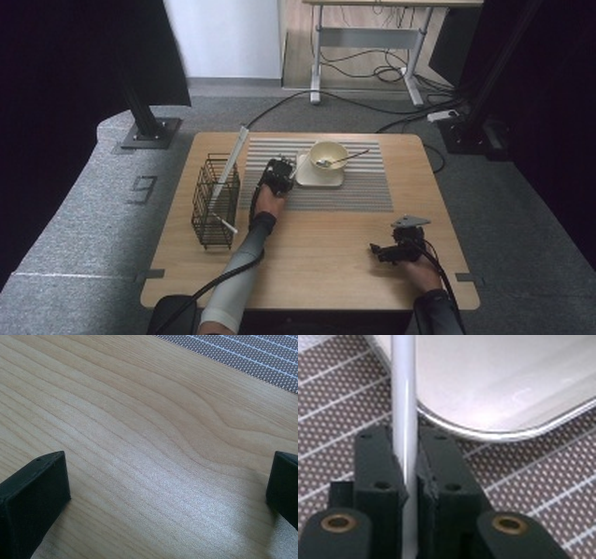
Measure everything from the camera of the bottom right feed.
Input: Can you tell if the white plate seen at [579, 355] is more than 30 centimetres away from the camera?
A) No
B) Yes
Output: A) No
Input: Tell me the distance from the camera to pixel [315, 398].
A) 13.7 centimetres
B) 7.8 centimetres
Output: A) 13.7 centimetres
Input: Estimate how far from the lens pixel [456, 421] is.
A) 8.0 centimetres
B) 13.7 centimetres
Output: B) 13.7 centimetres
